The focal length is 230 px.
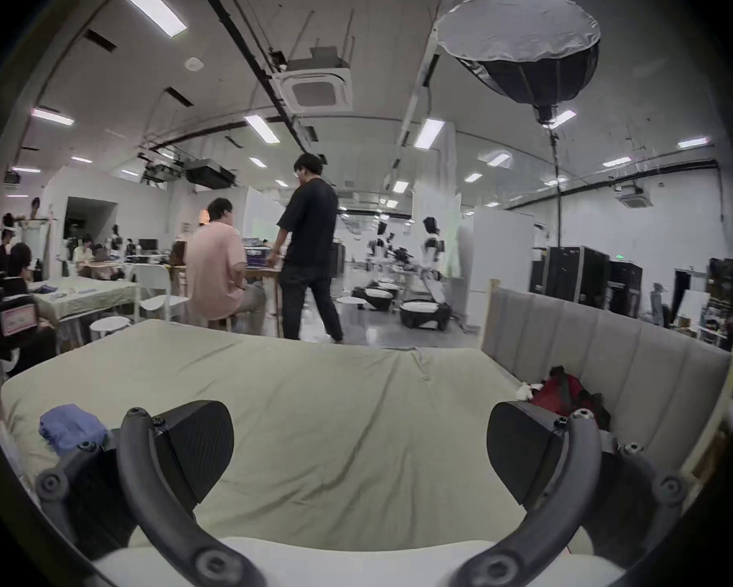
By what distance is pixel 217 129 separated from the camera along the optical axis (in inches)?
133.41

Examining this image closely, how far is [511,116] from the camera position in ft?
12.516

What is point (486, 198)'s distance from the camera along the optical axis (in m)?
7.059

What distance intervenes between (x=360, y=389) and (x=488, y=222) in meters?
2.985

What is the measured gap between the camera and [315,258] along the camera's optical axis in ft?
5.693

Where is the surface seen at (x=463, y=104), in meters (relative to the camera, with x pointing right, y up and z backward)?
(2.371, 4.568, -3.940)

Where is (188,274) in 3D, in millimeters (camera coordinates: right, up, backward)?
(-1286, 135, -1320)

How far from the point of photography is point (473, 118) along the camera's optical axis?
442.1 cm

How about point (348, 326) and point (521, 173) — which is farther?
point (521, 173)

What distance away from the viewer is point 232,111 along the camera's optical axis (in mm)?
3883

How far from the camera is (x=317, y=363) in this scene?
85.8 centimetres

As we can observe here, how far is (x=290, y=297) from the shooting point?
1.699 meters

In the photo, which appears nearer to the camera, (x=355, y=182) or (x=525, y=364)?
(x=525, y=364)

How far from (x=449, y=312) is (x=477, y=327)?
538 millimetres

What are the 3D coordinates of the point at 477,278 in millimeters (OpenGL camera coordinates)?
(1551, 201, -2942)

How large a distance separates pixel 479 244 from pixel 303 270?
94.20 inches

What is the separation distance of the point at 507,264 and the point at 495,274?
0.785ft

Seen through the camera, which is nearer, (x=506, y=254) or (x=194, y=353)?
(x=194, y=353)

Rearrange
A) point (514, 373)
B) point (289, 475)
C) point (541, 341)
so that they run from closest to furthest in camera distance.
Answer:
point (289, 475)
point (541, 341)
point (514, 373)

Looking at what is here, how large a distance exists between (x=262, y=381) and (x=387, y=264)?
3.291 meters

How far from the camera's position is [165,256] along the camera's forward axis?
6.451 feet

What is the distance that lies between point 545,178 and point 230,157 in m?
11.077

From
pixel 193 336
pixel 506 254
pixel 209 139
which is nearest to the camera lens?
pixel 193 336
